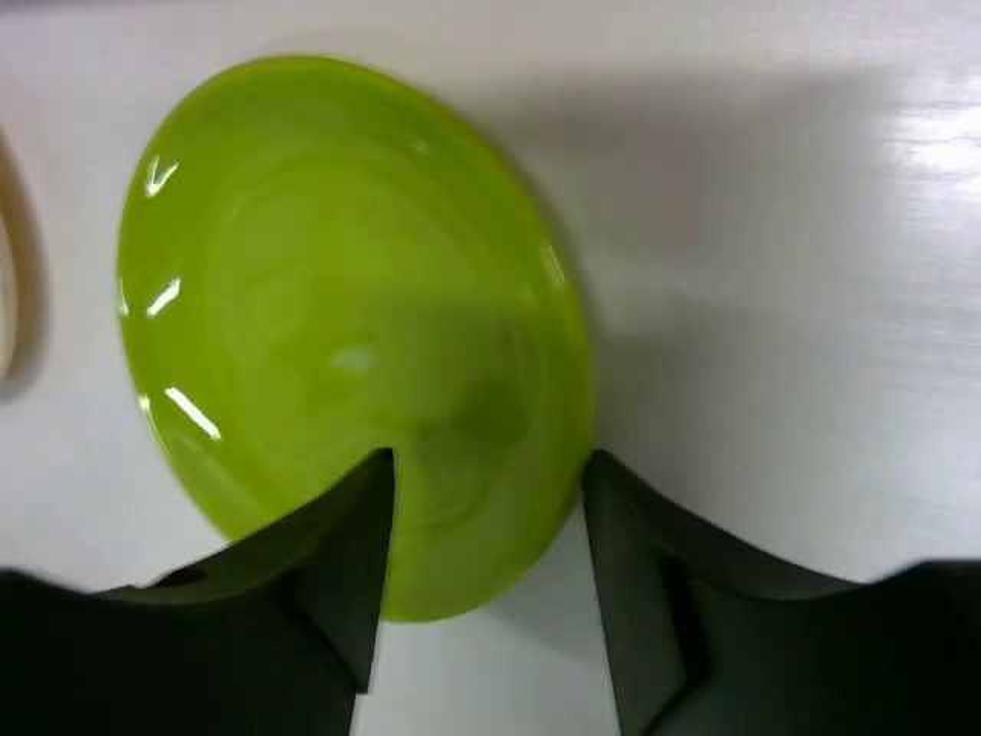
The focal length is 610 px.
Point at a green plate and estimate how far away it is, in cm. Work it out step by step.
Position in the image: (345, 284)
Edges: (222, 73), (485, 600)
Span in pixels = √((485 - 222)² + (600 - 73)²) = 589 px
Real span ≈ 14.7 cm
Distance = focal length · real span / span in pixels = 610 · 14.7 / 589 = 15.2 cm
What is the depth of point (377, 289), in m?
0.150
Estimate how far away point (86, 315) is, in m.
0.211
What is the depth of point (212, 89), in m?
0.145
